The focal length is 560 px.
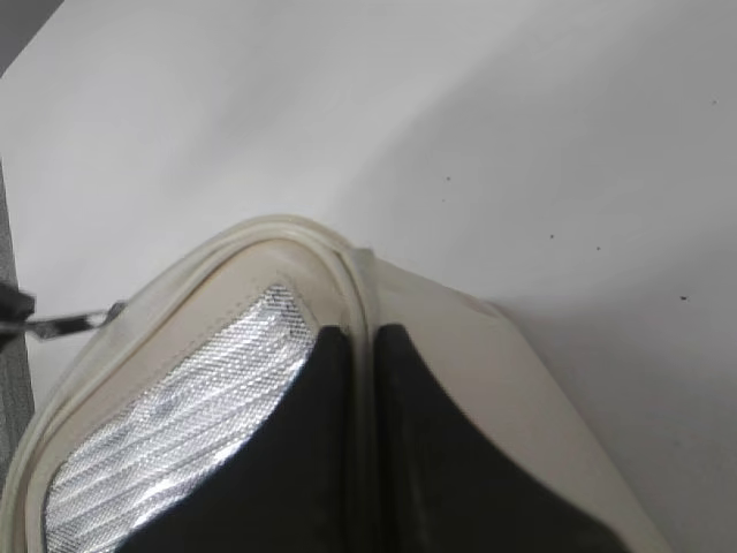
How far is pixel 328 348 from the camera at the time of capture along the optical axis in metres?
0.105

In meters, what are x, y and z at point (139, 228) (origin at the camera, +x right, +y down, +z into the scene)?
(-0.150, -0.017, 0.369)

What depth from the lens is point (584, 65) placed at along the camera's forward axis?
24.3 centimetres

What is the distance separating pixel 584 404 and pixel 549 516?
167 millimetres

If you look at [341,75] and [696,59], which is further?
[341,75]

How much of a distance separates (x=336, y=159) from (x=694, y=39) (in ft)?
0.549

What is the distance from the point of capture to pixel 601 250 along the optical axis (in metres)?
0.220

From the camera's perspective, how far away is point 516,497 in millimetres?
64

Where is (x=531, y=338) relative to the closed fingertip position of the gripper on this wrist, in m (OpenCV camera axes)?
(0.065, 0.008, 0.105)

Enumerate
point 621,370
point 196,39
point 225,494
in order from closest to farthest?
1. point 225,494
2. point 621,370
3. point 196,39

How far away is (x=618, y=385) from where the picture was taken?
0.676 feet

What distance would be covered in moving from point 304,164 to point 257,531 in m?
0.266

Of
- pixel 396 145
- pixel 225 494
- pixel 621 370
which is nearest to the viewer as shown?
pixel 225 494

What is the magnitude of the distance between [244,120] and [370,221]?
12.0 centimetres

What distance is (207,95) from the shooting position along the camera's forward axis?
36.8 centimetres

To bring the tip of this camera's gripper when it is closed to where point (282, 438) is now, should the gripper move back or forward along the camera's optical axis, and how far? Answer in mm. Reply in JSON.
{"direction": "back", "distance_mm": 43}

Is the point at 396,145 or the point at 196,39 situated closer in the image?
the point at 396,145

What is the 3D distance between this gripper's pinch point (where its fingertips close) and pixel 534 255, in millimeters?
134

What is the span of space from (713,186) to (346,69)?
19.0cm

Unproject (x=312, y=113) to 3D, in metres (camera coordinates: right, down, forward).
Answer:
(-0.033, -0.079, 0.316)

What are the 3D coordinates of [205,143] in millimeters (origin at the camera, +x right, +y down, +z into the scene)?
(-104, -71, 357)

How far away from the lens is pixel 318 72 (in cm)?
32.2

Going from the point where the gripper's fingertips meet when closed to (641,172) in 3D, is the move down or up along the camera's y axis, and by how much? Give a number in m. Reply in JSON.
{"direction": "up", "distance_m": 0.058}

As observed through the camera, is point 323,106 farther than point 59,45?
No

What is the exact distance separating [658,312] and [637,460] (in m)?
0.053

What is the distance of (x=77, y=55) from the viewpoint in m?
0.467

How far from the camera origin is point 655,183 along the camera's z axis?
0.217 m
